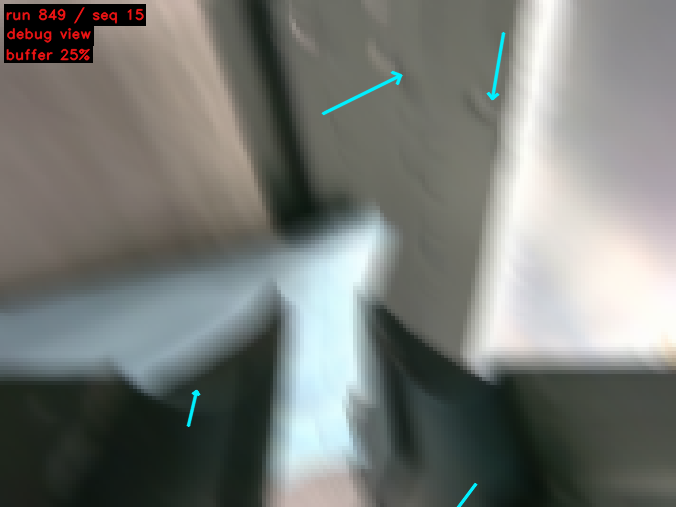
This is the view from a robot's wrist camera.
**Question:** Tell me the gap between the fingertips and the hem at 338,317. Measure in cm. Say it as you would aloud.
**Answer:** Six centimetres

